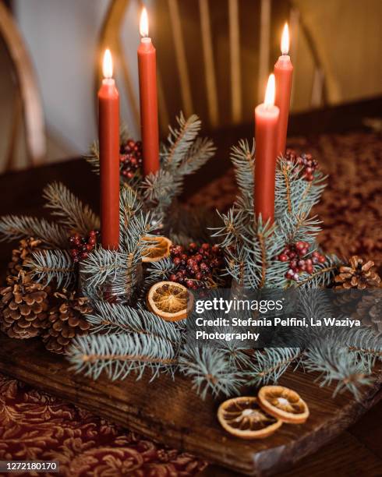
The span of the berry cluster at (196, 264) from edge to edge is 2.4 in.
The breadth of the red candle at (109, 156) is about 0.7 in.
The 3D distance between the berry cluster at (196, 264) and the red candle at (109, 156) comes to 6.1 in.
The distance from the dried orange slice at (246, 418) to the pine branch at (121, 355) is 5.4 in.
The object referred to as the dried orange slice at (246, 418) is roughly 2.3 in long.
The width across the pine branch at (121, 355) works out to 1.7 in.
